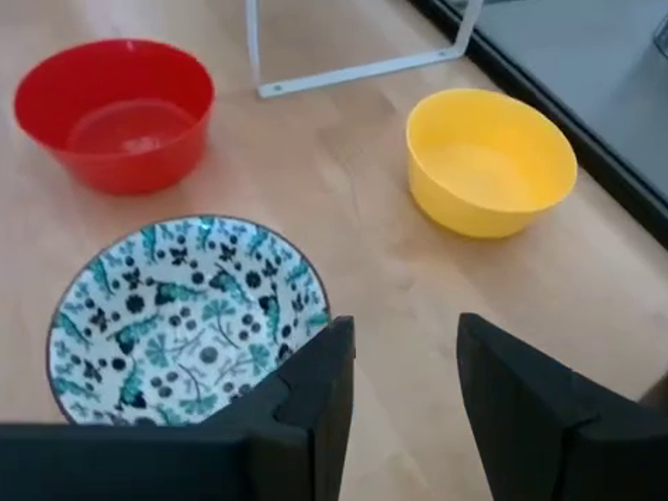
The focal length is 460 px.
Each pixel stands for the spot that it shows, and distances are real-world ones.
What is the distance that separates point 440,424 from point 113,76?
0.327 meters

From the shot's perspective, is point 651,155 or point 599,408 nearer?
point 599,408

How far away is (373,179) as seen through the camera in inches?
13.38

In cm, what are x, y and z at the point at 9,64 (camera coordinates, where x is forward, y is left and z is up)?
(37.7, 25.8, 14.9)

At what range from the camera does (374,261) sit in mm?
298

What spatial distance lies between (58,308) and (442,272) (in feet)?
0.700

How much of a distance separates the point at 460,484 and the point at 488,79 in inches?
14.03

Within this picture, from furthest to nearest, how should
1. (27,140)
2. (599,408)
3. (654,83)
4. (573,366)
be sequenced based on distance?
(654,83), (27,140), (573,366), (599,408)

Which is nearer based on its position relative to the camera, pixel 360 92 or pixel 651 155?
pixel 360 92

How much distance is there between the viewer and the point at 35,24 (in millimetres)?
410

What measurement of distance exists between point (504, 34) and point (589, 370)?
7.358 feet

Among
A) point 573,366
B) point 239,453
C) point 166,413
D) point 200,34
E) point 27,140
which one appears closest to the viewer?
point 239,453

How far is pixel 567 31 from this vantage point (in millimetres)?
2196

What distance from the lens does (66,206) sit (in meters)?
0.301

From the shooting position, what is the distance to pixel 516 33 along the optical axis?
213.7 cm

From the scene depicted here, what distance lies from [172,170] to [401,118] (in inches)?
7.49

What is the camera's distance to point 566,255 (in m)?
0.315

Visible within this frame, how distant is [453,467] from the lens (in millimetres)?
229

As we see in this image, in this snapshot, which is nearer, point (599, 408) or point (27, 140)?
point (599, 408)

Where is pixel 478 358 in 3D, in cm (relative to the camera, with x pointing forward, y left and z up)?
(8.8, -2.8, -2.1)

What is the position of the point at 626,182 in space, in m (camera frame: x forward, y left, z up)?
(0.341, -0.227, 0.053)

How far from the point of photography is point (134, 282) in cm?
23.6

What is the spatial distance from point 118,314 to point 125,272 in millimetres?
22
